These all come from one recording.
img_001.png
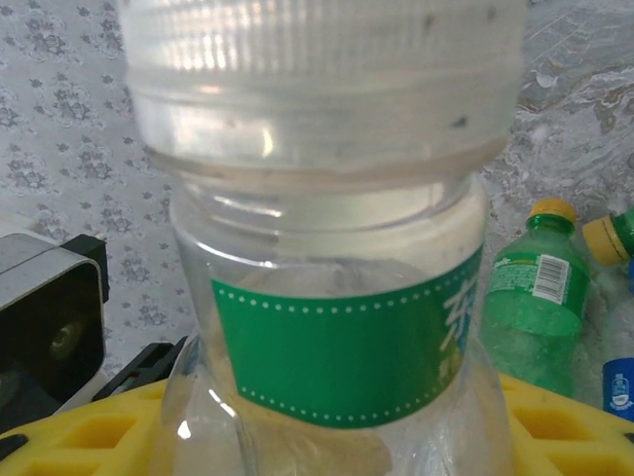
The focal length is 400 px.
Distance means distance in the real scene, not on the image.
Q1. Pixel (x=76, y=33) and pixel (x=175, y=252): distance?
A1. 33.8 cm.

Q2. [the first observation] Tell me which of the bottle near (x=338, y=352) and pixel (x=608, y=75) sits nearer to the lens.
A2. The bottle near (x=338, y=352).

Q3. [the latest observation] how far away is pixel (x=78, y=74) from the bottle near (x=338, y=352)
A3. 63.7 cm.

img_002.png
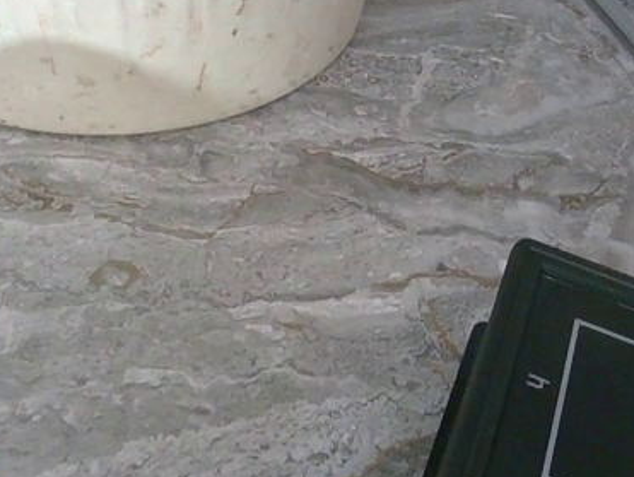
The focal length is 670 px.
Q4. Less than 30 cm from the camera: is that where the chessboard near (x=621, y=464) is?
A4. Yep.

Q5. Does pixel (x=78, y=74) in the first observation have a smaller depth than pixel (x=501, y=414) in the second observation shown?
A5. Nope.

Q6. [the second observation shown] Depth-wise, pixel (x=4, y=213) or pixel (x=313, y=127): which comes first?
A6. Pixel (x=4, y=213).

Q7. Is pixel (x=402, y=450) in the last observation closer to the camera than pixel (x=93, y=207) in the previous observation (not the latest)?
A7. Yep.

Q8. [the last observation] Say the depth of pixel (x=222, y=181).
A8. 23.2 cm.

